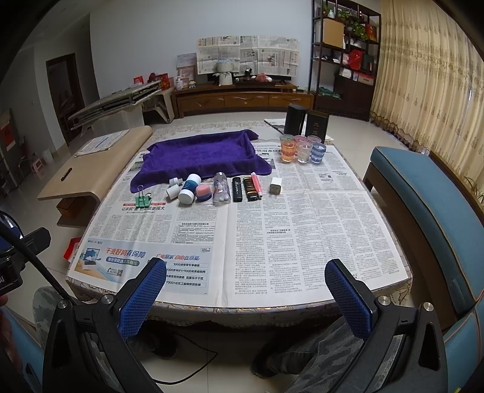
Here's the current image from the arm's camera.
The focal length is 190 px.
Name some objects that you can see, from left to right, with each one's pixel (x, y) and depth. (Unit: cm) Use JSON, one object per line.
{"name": "green binder clip", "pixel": [142, 201], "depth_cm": 41.5}
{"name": "white blue bottle", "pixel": [186, 196], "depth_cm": 40.1}
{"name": "pink round container", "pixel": [203, 191], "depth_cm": 40.9}
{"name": "clear plastic bottle", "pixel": [221, 195], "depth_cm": 41.2}
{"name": "purple cloth", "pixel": [233, 154], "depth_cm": 56.8}
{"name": "black gold battery pack", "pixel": [237, 192], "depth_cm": 43.1}
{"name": "black gold battery pack", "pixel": [251, 194], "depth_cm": 42.5}
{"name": "pink tube", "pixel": [257, 186], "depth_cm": 43.7}
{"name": "small white cube", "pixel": [275, 185], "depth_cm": 42.9}
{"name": "glass cup", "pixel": [288, 147], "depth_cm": 50.6}
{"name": "black box", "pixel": [295, 115], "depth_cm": 60.5}
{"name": "glass cup", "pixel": [304, 148], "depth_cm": 50.5}
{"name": "glass cup", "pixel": [312, 139], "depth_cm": 55.2}
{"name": "black box", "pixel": [317, 121], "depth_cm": 59.3}
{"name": "glass cup", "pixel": [318, 150], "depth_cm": 50.9}

